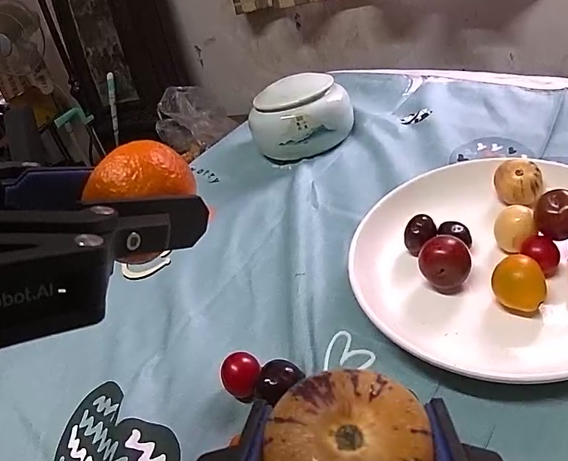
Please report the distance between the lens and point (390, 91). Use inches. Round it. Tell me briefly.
The camera sees point (390, 91) at a depth of 27 inches.
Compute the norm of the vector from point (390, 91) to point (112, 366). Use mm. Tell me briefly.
The 3D distance between point (390, 91) and point (112, 366) comes to 550 millimetres.
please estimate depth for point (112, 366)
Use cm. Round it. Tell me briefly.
From the viewpoint of this photo, point (112, 366) is 39 centimetres away.
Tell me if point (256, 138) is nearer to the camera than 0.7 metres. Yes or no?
Yes.
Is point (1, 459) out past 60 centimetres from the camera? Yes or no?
No.
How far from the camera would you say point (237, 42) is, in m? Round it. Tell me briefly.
The distance from the camera to point (237, 42) is 1.51 metres.
